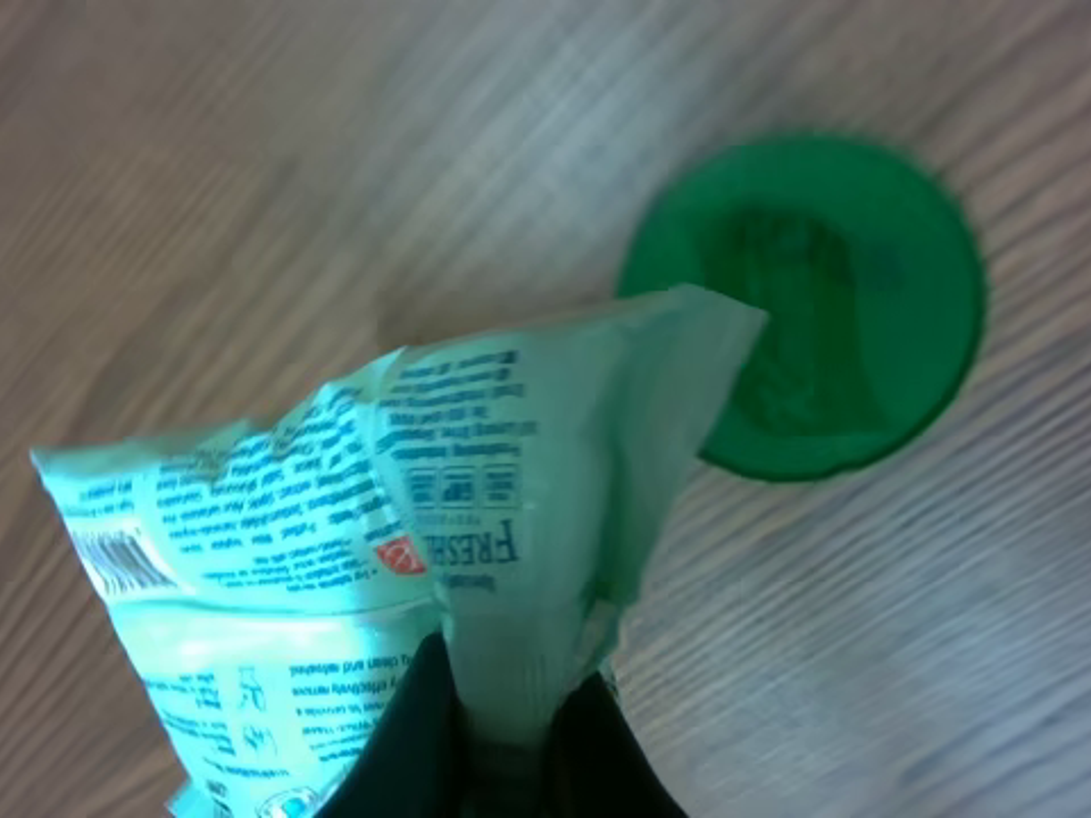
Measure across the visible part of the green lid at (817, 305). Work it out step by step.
Real size ~ 9.9 cm
Edge pixels: (738, 149), (892, 451)
Size in pixels = sqrt((892 - 738)**2 + (451 - 149)**2) = 339 px
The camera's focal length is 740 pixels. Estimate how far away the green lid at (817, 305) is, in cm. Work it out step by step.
Distance = focal length * real size / size in pixels = 740 * 9.9 / 339 = 21.6 cm
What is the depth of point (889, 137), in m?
0.197
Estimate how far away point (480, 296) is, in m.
0.231
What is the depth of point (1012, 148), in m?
0.192
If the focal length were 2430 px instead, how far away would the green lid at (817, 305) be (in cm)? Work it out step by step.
Distance = focal length * real size / size in pixels = 2430 * 9.9 / 339 = 71.0 cm
